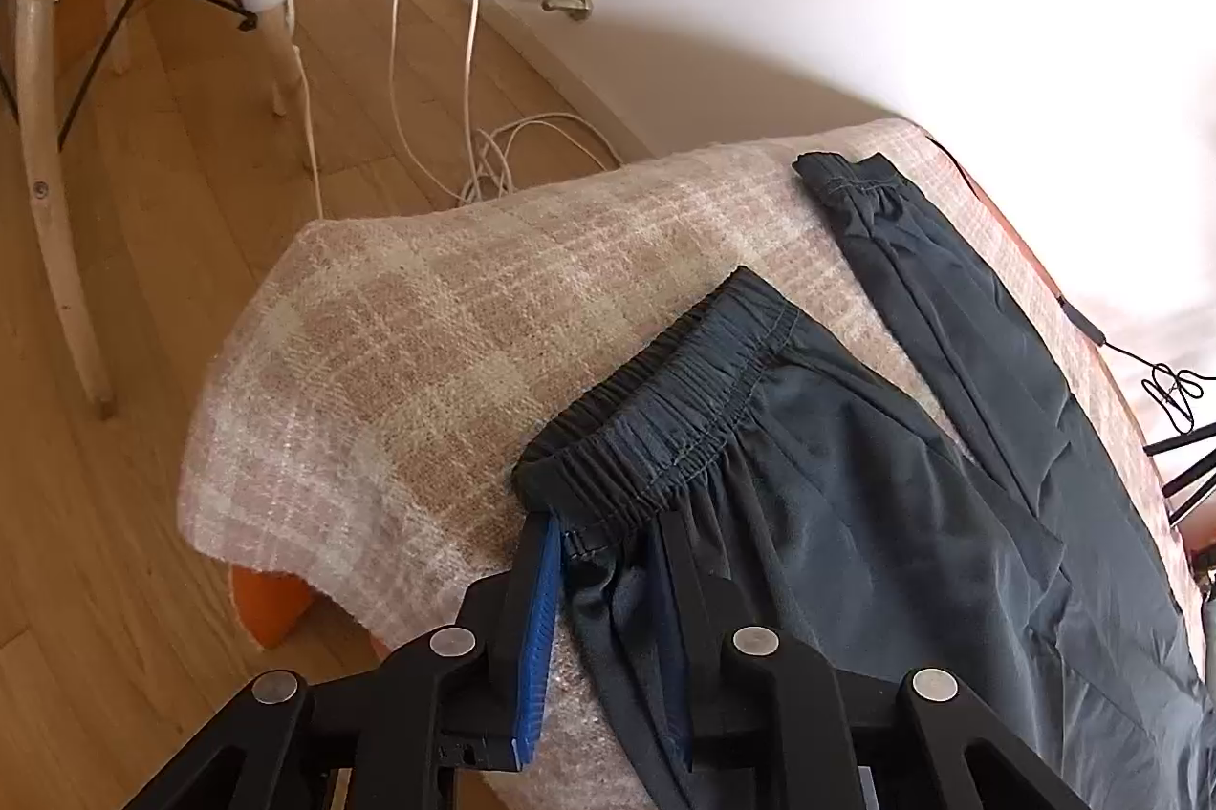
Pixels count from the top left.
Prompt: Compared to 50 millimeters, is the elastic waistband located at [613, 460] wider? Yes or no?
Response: No

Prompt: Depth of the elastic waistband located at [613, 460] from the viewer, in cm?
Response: Depth: 12.6 centimeters.

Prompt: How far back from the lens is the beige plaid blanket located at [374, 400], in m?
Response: About 0.129 meters from the camera.

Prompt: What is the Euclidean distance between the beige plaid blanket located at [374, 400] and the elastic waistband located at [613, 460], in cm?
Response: About 5.7 centimeters, straight-line.

